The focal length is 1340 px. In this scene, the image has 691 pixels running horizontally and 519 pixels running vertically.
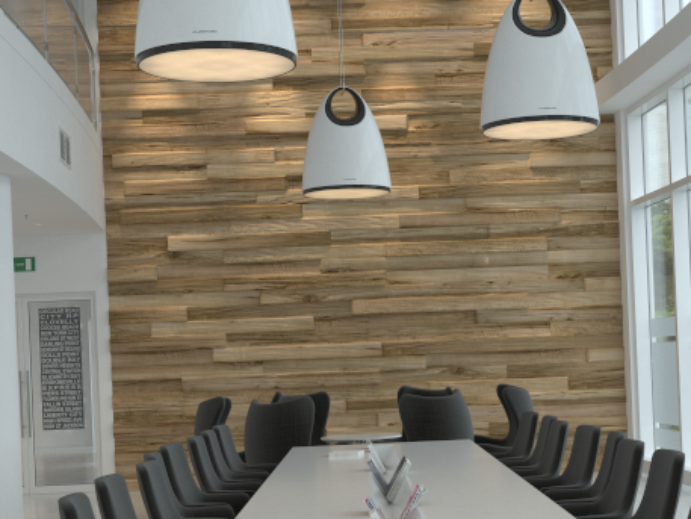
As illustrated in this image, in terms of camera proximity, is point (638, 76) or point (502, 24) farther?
point (638, 76)

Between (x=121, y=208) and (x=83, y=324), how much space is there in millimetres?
1470

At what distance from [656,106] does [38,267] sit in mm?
7502

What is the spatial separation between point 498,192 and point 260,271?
299 centimetres

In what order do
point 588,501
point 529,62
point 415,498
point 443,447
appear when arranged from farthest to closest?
point 443,447
point 529,62
point 588,501
point 415,498

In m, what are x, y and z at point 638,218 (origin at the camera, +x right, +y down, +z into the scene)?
(3.47, -0.49, 15.71)

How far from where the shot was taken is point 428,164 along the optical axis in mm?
16195

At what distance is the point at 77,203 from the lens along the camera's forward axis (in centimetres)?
1362

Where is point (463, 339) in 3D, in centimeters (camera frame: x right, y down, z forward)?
(141, 96, 1597)

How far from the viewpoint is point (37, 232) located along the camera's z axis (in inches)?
635

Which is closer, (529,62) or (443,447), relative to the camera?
(529,62)

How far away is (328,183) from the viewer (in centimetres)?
1292

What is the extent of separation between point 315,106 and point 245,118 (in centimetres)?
84

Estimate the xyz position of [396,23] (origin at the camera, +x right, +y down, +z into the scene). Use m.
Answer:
(0.63, -2.81, 16.28)

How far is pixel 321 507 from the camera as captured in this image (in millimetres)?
6478

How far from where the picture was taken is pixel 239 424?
16.1 m

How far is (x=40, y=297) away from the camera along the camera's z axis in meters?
16.4

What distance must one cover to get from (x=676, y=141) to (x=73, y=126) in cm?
623

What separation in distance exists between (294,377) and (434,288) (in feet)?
6.53

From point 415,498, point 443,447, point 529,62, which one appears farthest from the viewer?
point 443,447

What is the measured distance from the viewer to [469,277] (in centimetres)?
1607

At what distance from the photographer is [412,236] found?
52.9ft

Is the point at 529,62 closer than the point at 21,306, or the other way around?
the point at 529,62
